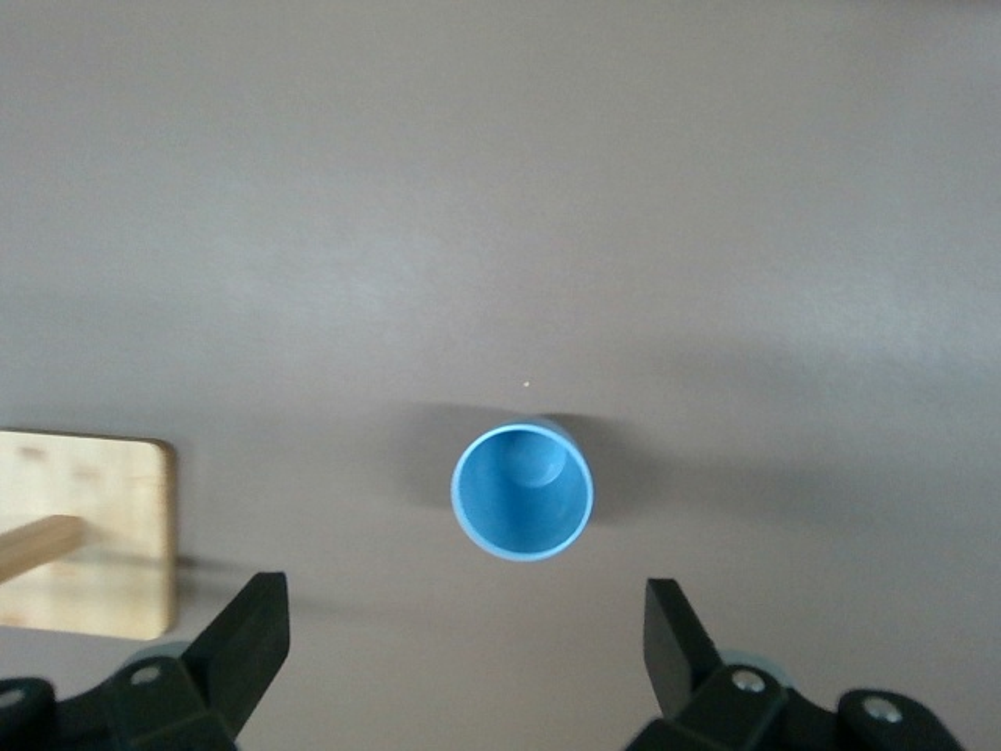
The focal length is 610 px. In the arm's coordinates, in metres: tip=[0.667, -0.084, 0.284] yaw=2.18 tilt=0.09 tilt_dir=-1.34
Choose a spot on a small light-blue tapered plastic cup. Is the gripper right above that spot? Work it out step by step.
Small light-blue tapered plastic cup: pixel (523, 485)
Where the gripper would land: (524, 446)
Gap right in the image ≈ -0.002 m
Gap up in the image ≈ -0.029 m
Image right, in the arm's axes = (cos(yaw), sin(yaw)) = (cos(2.18), sin(2.18)) = (-0.572, 0.820)
Image up, in the arm's axes = (-sin(yaw), cos(yaw)) = (-0.820, -0.572)
Move = gap right × image right + gap up × image up = -0.002 × (-0.572, 0.820) + (-0.029) × (-0.820, -0.572) = (0.025, 0.015) m
Goal = tip + move = (0.667, -0.084) + (0.025, 0.015) = (0.692, -0.069) m
Distance to move = √(0.025² + 0.015²) = 0.029 m
Lined up (within 0.02 m)? 0.029 ≥ 0.02, so no
